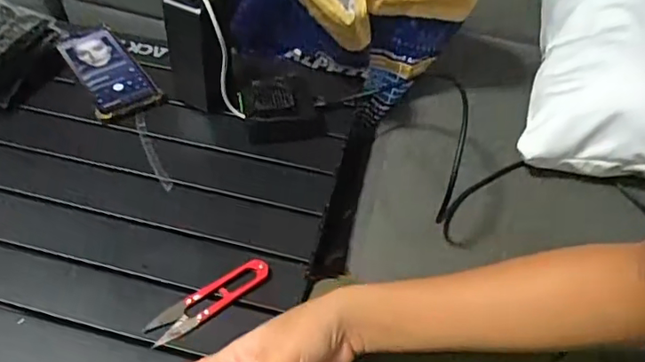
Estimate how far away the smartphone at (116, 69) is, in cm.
66.2
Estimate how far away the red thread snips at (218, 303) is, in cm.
48.4
